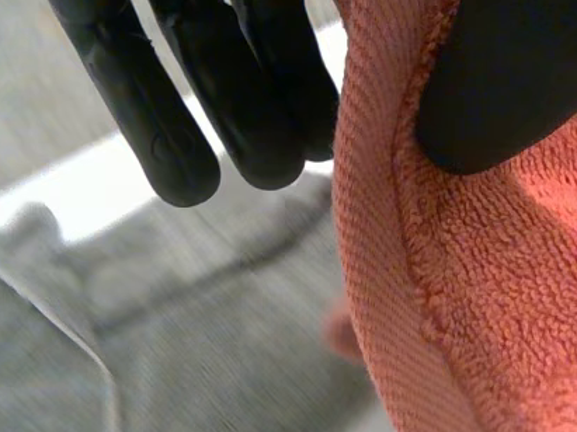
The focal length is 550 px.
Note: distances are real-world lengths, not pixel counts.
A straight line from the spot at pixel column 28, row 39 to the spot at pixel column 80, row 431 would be 49.8 cm long.
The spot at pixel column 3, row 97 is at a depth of 65.9 cm.
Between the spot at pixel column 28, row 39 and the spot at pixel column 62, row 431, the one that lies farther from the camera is the spot at pixel column 28, row 39.
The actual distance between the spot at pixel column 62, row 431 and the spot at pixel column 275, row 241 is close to 15.6 cm.
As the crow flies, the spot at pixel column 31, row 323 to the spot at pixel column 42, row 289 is 2.9 cm.
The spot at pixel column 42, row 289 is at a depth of 35.7 cm.
